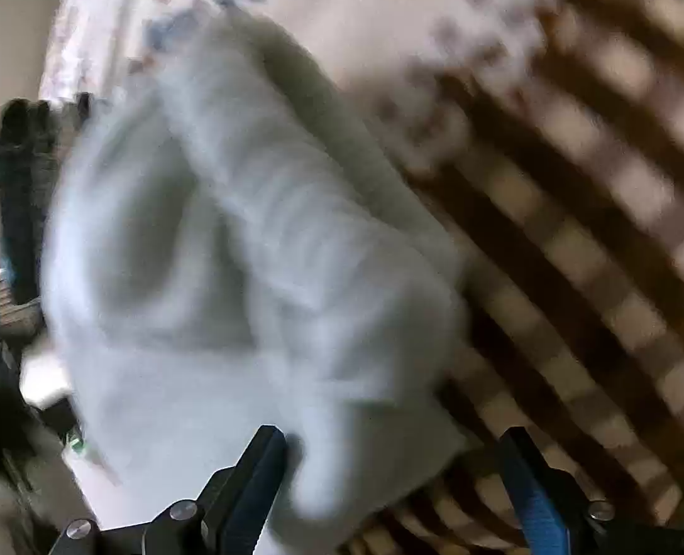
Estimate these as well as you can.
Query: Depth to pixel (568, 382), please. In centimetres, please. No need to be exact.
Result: Pixel (568, 382) sits 12 cm from the camera.
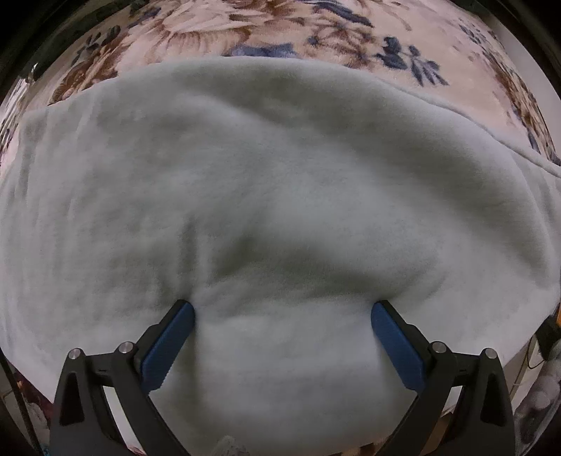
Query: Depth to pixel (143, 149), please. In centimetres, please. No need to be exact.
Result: Pixel (143, 149) sits 10 cm from the camera.
